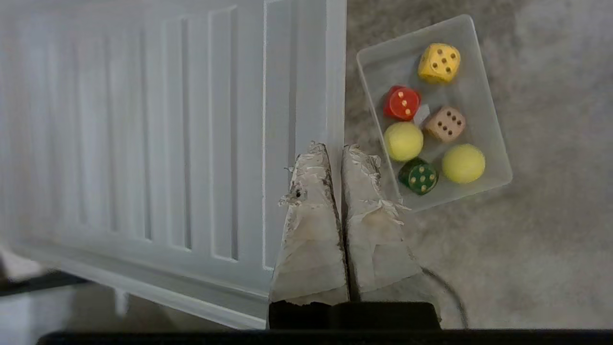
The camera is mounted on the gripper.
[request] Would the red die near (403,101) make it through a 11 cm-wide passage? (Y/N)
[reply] Y.
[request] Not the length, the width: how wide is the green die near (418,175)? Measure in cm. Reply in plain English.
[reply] The physical width of the green die near (418,175) comes out to 6.0 cm.
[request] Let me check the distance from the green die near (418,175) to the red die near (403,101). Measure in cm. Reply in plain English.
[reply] From the green die near (418,175) to the red die near (403,101) it is 12.4 cm.
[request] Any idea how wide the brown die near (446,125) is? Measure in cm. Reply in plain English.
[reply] Width-wise, the brown die near (446,125) comes in at 5.3 cm.
